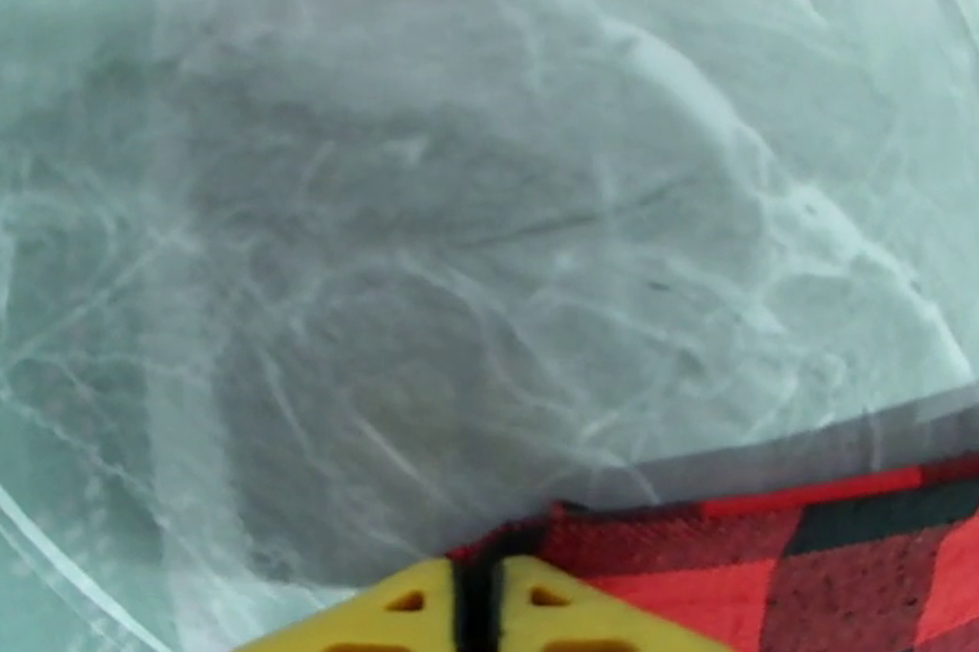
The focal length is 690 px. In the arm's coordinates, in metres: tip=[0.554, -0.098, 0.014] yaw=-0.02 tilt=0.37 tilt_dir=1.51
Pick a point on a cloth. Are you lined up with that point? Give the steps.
Cloth: at (974, 589)
Going straight down, the gripper lands at: (497, 565)
Offset right in the image ≈ 0.101 m
Offset up in the image ≈ -0.024 m
Image right, in the arm's axes = (cos(yaw), sin(yaw)) = (cos(-0.02), sin(-0.02)) = (1.000, -0.020)
Image up, in the arm's axes = (-sin(yaw), cos(yaw)) = (0.020, 1.000)
Move = offset right × image right + offset up × image up = 0.101 × (1.000, -0.020) + (-0.024) × (0.020, 1.000) = (0.101, -0.026) m
Target = tip + move = (0.554, -0.098) + (0.101, -0.026) = (0.655, -0.124) m
Distance to move = √(0.101² + (-0.026)²) = 0.104 m
Lined up (within 0.02 m)? 0.104 ≥ 0.02, so no
